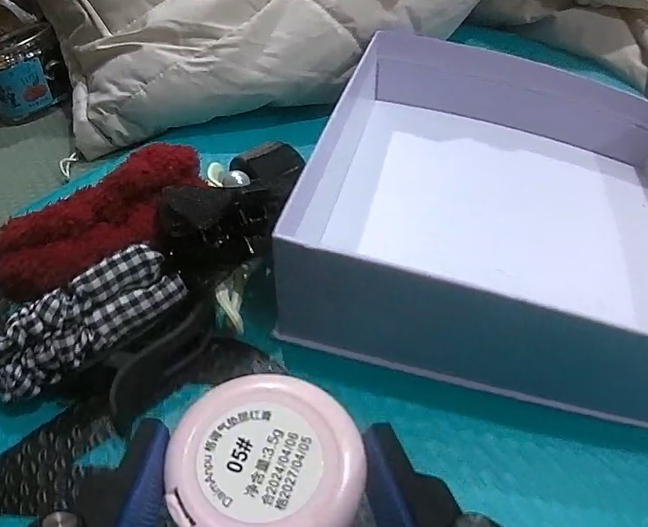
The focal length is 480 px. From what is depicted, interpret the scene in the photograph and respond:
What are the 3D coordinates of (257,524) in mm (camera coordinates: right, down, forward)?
(-13, 57, 93)

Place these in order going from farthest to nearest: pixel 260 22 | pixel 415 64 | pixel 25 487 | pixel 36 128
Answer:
1. pixel 36 128
2. pixel 415 64
3. pixel 260 22
4. pixel 25 487

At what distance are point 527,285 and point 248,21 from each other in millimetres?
240

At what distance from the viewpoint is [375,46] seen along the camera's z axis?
302 millimetres

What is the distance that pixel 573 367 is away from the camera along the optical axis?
0.533ft

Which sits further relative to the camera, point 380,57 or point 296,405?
point 380,57

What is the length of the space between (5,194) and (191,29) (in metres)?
0.182

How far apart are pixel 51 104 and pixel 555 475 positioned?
19.10 inches

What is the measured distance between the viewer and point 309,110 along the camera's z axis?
0.345 m

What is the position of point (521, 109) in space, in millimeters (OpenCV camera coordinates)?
(146, -113, 316)

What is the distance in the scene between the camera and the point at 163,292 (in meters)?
0.179

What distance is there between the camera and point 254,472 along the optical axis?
10.0 cm

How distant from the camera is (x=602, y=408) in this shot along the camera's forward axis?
0.572 ft

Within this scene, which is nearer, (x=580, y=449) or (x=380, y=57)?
(x=580, y=449)

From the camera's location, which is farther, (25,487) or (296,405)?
(25,487)

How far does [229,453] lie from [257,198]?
0.373 ft

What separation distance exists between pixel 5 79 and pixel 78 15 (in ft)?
0.310

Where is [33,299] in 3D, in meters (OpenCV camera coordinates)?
(-0.117, 0.013, 0.168)

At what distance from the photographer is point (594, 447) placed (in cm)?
16.7

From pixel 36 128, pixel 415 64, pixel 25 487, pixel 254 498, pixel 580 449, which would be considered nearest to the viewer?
pixel 254 498

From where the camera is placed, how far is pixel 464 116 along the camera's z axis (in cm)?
33.5

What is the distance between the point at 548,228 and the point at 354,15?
0.189m

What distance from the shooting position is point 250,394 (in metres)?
0.113
